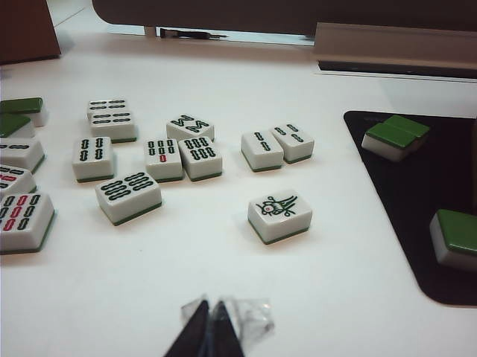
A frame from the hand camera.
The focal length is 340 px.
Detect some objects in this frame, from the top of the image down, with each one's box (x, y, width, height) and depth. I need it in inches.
- dark brown box: [0, 0, 61, 64]; 20.5 in
- black pen: [160, 28, 67, 11]; 27.0 in
- white mahjong tile: [0, 97, 48, 29]; 14.9 in
- white mahjong tile: [86, 99, 41, 21]; 15.4 in
- white mahjong tile: [89, 110, 47, 33]; 14.2 in
- black mouse pad: [344, 112, 133, 194]; 13.8 in
- white mahjong tile: [0, 113, 35, 25]; 13.8 in
- white mahjong tile: [166, 115, 49, 26]; 14.3 in
- white mahjong tile: [271, 123, 44, 41]; 13.7 in
- white mahjong tile: [241, 131, 43, 41]; 13.2 in
- white mahjong tile: [178, 137, 44, 44]; 12.4 in
- white mahjong tile: [72, 137, 42, 45]; 12.1 in
- white mahjong tile: [144, 138, 39, 44]; 12.2 in
- white mahjong tile: [0, 138, 45, 35]; 12.3 in
- white mahjong tile: [0, 164, 37, 34]; 11.0 in
- white mahjong tile: [95, 172, 67, 53]; 10.6 in
- white mahjong tile: [247, 190, 65, 54]; 10.3 in
- white mahjong tile: [0, 193, 54, 61]; 9.6 in
- white mahjong tile: [429, 209, 48, 63]; 10.0 in

